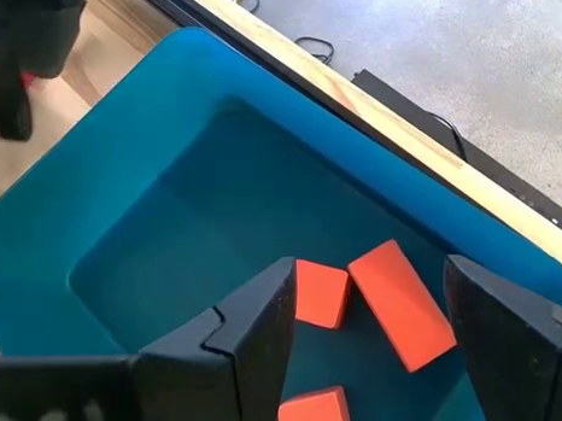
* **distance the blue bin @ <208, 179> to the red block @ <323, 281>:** 11.8 cm.
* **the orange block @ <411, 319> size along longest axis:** 6.0 cm.
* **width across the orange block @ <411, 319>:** 2.9 cm.
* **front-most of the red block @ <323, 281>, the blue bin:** The red block.
